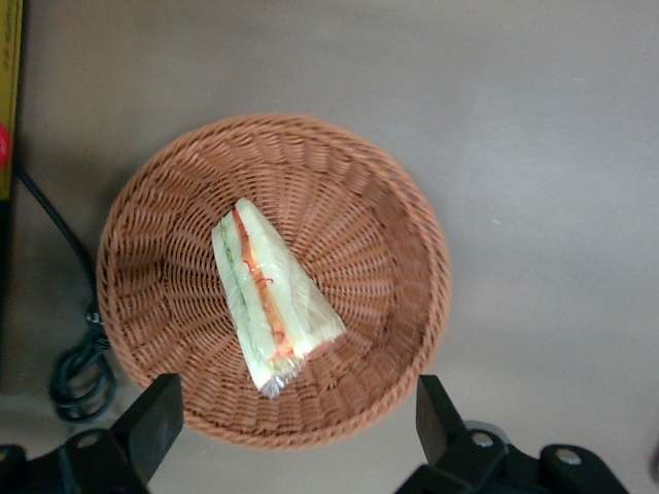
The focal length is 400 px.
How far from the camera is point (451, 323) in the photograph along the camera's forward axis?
398mm

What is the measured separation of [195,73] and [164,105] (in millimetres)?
39

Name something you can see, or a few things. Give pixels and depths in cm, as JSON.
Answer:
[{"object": "pale triangular sandwich", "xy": [271, 302], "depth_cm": 28.3}, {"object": "round reddish-brown wicker basket", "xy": [391, 217], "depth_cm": 34.5}]

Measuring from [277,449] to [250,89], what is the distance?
1.058 ft

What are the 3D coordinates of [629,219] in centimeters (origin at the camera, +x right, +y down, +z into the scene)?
(28.3, -3.1, 37.7)

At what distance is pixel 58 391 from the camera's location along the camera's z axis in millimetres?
385

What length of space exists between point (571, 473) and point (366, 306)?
11.29 inches

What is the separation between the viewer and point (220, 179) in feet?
1.151

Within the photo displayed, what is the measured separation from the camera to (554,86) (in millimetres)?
350

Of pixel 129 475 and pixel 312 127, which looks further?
pixel 312 127

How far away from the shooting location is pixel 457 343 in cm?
40.3

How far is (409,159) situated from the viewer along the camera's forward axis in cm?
36.1

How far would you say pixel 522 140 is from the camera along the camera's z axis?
1.180 ft

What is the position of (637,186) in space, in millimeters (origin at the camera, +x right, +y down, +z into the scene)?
(285, -61, 370)

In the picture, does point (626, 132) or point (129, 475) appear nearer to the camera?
point (129, 475)

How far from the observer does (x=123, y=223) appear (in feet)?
1.034

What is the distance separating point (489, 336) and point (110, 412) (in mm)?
399
